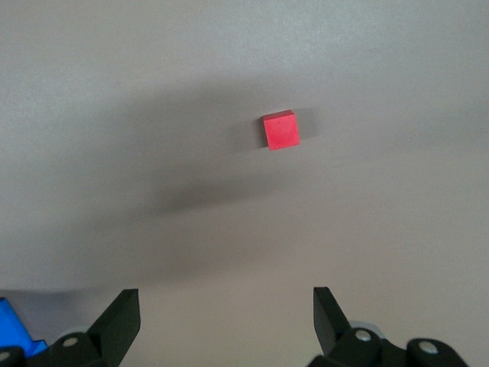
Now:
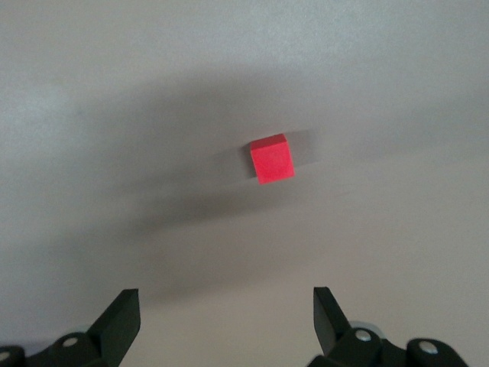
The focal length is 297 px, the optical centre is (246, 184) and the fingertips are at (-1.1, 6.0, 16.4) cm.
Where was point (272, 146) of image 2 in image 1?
[281, 118]
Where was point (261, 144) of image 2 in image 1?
[272, 116]
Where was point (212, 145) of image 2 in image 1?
[229, 117]
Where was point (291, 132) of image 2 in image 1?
[298, 109]
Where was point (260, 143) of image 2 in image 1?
[271, 116]
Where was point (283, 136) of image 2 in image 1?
[291, 111]
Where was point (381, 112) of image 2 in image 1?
[376, 95]
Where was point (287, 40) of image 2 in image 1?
[298, 30]
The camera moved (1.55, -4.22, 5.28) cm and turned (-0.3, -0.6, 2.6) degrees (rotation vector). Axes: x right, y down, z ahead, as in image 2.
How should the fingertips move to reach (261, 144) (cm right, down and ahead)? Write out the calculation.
Match in image 1: (272, 116)
Lens distortion: small
Without the rotation = (272, 116) rotated by (0.3, 0.6, -2.6) degrees = (272, 113)
Disparity in y = 113 − 144 = -31 px
Pixels from centre = 113 − 184 = -71 px
Depth = (focal length × move down − pixels from centre × move ahead) / disparity = (297 × (-4.22) − (-71) × 5.28) / (-31) = (-1253.34 − (-374.88)) / (-31) = -878.46 / (-31) = 28.3 cm
Right of the camera = (x − centre x) × depth / focal length = (261 − 246) × 28.3 / 297 = 1.4 cm
Down from the camera = (y − centre y) × depth / focal length = (144 − 184) × 28.3 / 297 = -3.8 cm
From the fingertips = (right, down, depth) − fingertips = (1.4, -3.8, 28.3) − (-1.1, 6.0, 16.4) = (2.5, -9.8, 11.9) cm
Would closing now pinch that exact spot? no
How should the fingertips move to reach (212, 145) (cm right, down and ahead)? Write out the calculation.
Match in image 1: (229, 117)
Lens distortion: small
Without the rotation = (229, 117) rotated by (0.3, 0.6, -2.6) degrees = (229, 116)
Disparity in y = 116 − 145 = -29 px
Pixels from centre = 116 − 184 = -68 px
Depth = (focal length × move down − pixels from centre × move ahead) / disparity = (297 × (-4.22) − (-68) × 5.28) / (-29) = (-1253.34 − (-359.04)) / (-29) = -894.3 / (-29) = 30.8 cm
Right of the camera = (x − centre x) × depth / focal length = (212 − 246) × 30.8 / 297 = -3.5 cm
Down from the camera = (y − centre y) × depth / focal length = (145 − 184) × 30.8 / 297 = -4.0 cm
From the fingertips = (right, down, depth) − fingertips = (-3.5, -4.0, 30.8) − (-1.1, 6.0, 16.4) = (-2.4, -10.0, 14.4) cm
Would closing now pinch that exact spot? no
